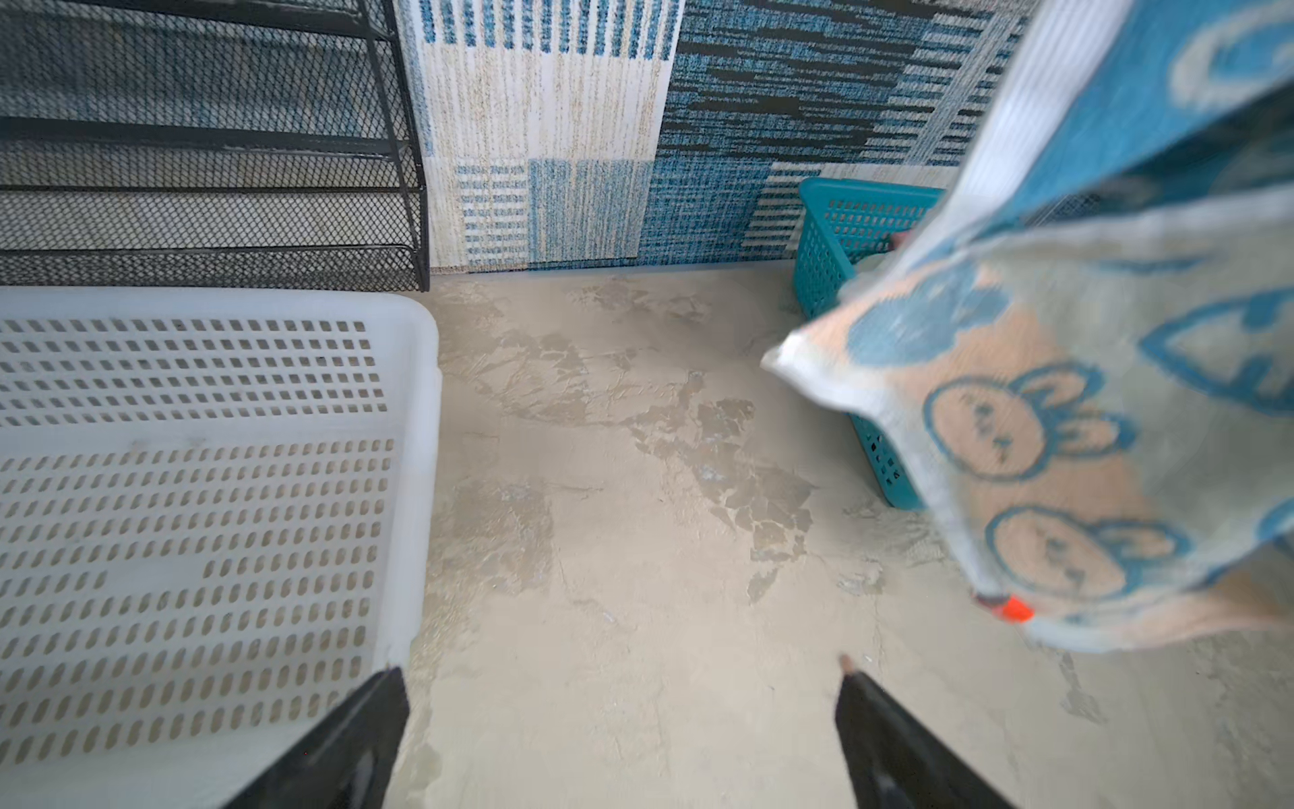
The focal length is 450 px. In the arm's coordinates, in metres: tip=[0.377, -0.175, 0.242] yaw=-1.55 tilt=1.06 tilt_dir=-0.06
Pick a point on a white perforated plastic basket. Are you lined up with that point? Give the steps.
White perforated plastic basket: pixel (218, 425)
Going straight down, the gripper lands at: (562, 695)
Error right in the picture ≈ -0.261 m
Error up in the picture ≈ 0.158 m
Picture right, in the arm's axes = (cos(yaw), sin(yaw)) = (cos(-1.55), sin(-1.55)) = (0.021, -1.000)
Picture up, in the arm's axes = (-sin(yaw), cos(yaw)) = (1.000, 0.021)
Move = error right × picture right + error up × picture up = -0.261 × (0.021, -1.000) + 0.158 × (1.000, 0.021) = (0.153, 0.264) m
New position = tip + move = (0.377, -0.175) + (0.153, 0.264) = (0.530, 0.089) m
Length of the move = √(0.153² + 0.264²) = 0.305 m
Lined up (within 0.02 m)? 0.305 ≥ 0.02, so no
